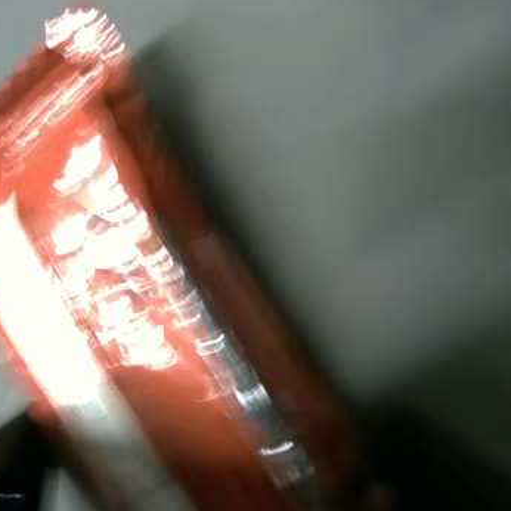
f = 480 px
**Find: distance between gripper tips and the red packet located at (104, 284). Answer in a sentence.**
Measured at the fingertips, my distance to the red packet located at (104, 284) is 4.2 cm.

